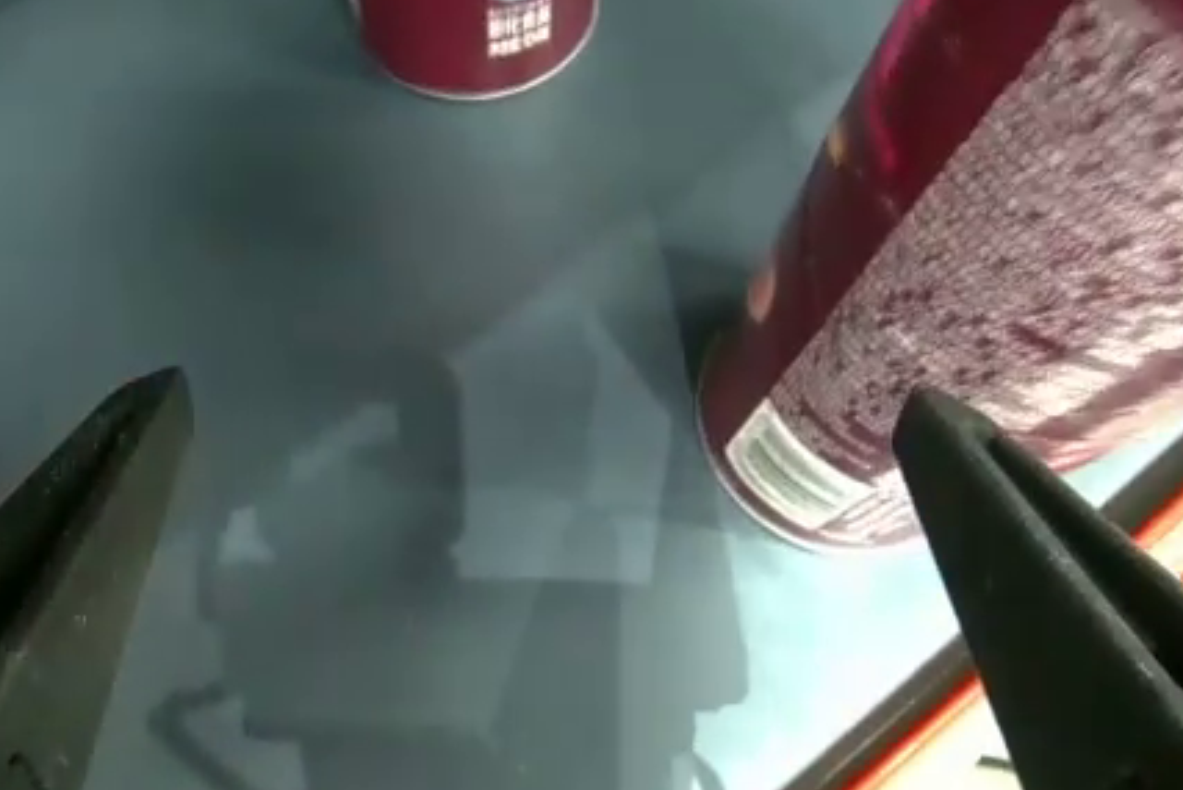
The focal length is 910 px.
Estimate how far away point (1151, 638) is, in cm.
8.5
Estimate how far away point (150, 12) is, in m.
0.26
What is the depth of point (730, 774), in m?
0.19
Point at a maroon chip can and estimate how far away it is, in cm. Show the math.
Position in the image: (475, 15)
Opposite edges: (361, 24), (591, 24)
Apparent span = 591 - 361 = 230 px
Actual span ≈ 6.0 cm
Depth = focal length × actual span / apparent span = 910 × 6.0 / 230 = 23.7 cm
